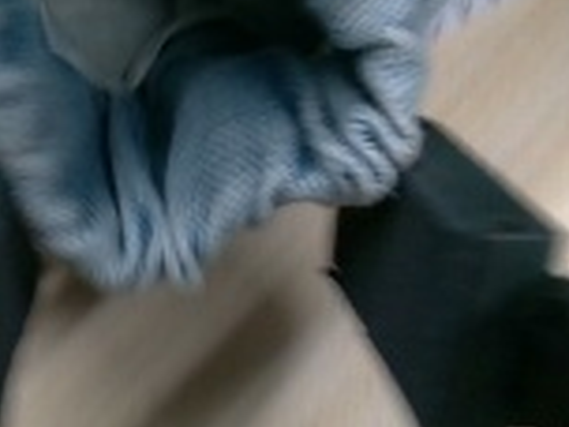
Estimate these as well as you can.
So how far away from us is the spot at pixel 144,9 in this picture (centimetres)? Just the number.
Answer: 10.6
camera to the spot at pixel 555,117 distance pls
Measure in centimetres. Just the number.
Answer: 14.1
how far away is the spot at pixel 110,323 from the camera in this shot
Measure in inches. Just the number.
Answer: 4.5
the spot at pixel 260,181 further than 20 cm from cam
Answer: No.
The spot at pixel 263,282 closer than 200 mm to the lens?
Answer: Yes.
